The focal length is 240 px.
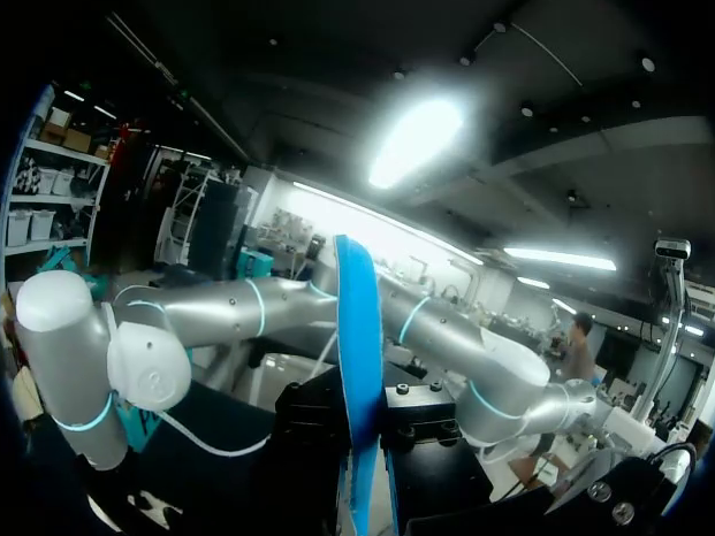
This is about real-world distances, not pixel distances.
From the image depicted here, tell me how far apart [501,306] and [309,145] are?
582.1cm

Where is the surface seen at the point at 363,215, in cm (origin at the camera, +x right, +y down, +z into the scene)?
(13.4, -124.1, 568.5)

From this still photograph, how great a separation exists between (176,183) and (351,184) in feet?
12.621

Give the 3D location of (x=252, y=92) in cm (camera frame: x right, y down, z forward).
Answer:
(-177.1, -294.4, 300.6)

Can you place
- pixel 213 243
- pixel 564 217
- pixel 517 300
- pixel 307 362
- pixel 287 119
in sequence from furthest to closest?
pixel 517 300, pixel 287 119, pixel 564 217, pixel 213 243, pixel 307 362

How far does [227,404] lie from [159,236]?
4034mm

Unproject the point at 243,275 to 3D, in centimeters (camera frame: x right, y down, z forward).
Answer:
(-96.3, 5.8, 189.9)

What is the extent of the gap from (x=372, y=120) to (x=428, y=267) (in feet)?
11.878

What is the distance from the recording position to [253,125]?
4.149 metres

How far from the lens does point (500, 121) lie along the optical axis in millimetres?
1972

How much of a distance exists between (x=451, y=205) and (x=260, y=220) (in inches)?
182.61

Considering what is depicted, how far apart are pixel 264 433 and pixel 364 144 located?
4.355 m

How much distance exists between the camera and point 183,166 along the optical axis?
335.7 centimetres

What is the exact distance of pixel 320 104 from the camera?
10.011ft

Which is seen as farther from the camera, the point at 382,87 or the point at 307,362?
the point at 382,87

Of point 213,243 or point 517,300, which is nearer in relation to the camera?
point 213,243

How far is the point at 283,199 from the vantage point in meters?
5.809

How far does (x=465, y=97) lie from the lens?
1883 mm

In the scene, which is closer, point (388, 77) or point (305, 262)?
point (388, 77)

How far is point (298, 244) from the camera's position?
19.463 ft

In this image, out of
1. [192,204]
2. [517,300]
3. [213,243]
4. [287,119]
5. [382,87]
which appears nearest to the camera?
[213,243]

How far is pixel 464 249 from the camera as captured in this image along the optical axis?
532.2 cm

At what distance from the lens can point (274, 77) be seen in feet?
7.250
